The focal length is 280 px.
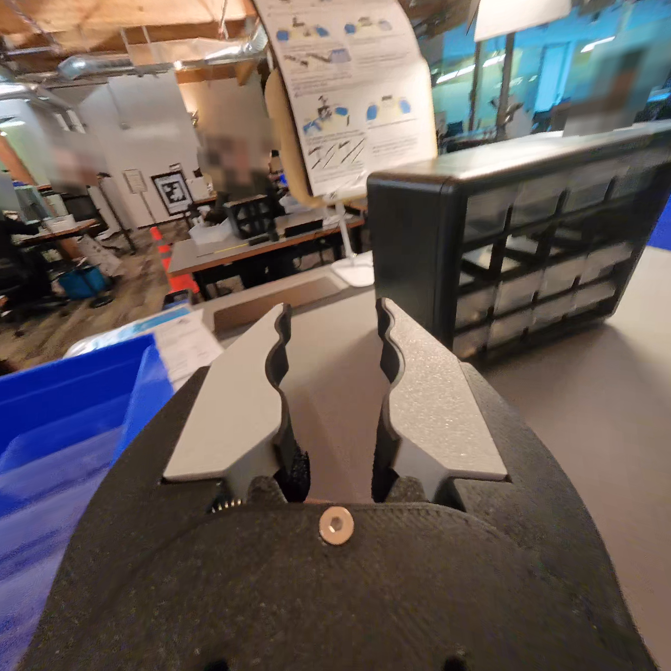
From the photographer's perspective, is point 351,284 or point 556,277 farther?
point 351,284

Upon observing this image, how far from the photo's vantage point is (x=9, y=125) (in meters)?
4.659

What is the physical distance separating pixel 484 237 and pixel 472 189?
56 mm

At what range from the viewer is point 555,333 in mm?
347

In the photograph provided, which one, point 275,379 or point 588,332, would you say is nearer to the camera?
point 275,379

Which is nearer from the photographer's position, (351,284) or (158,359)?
(158,359)

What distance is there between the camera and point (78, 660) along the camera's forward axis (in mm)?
37

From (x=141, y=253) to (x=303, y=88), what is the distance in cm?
554.0

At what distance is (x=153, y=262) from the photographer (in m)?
4.329

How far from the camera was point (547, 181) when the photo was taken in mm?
234

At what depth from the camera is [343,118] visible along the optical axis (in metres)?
0.544

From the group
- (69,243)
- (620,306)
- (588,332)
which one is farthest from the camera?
(69,243)

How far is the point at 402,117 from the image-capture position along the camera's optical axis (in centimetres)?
57.5

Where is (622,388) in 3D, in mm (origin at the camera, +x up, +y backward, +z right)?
(-54, -289, 293)

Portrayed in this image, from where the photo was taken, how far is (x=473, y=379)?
0.087 metres

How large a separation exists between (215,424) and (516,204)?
28.6cm

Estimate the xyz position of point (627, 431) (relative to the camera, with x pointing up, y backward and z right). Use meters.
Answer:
(-0.086, -0.253, 0.260)

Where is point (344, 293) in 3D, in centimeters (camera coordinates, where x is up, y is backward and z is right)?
(8.4, -56.2, 1.7)

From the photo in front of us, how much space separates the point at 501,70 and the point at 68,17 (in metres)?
6.855

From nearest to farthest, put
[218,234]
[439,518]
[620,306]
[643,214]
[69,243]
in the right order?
[439,518], [643,214], [620,306], [218,234], [69,243]

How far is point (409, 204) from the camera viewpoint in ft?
0.864

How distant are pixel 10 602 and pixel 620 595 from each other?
0.368m

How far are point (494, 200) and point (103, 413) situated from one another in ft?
1.514
